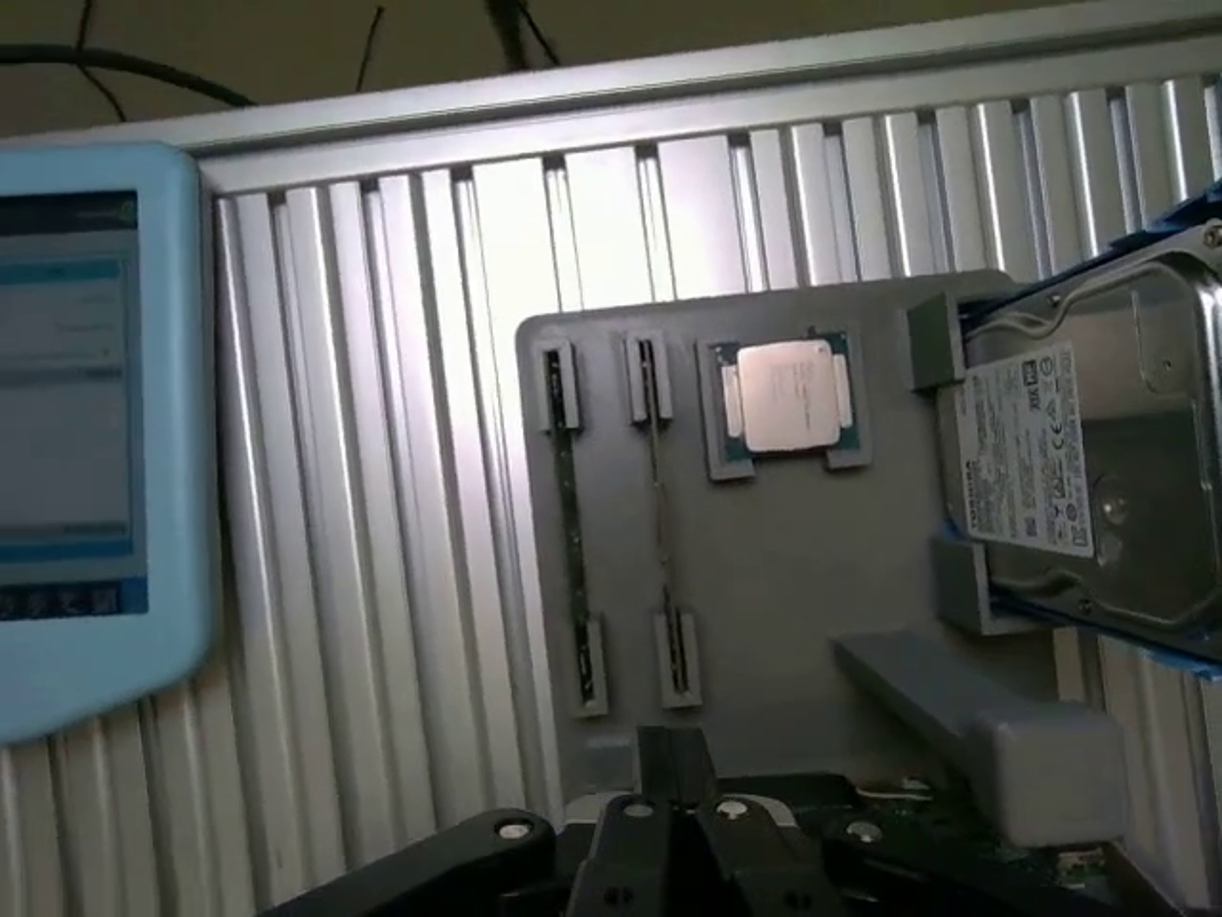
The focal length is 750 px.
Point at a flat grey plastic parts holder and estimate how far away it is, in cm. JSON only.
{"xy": [800, 574], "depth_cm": 30.7}
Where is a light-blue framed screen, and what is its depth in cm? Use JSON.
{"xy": [75, 421], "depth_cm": 28.6}
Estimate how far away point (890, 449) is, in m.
0.31
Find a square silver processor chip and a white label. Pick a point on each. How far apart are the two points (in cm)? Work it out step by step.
Square silver processor chip: at (793, 400), depth ≈ 29.5 cm
White label: at (1079, 459), depth ≈ 21.2 cm
Offset across the image ≈ 6.6 cm
Depth offset = 29.5 − 21.2 = 8.3 cm
Straight-line distance = √(offset across the image² + depth offset²) = √(6.6² + 8.3²) = 10.6 cm
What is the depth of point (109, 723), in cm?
31.7
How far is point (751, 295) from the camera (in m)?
0.31
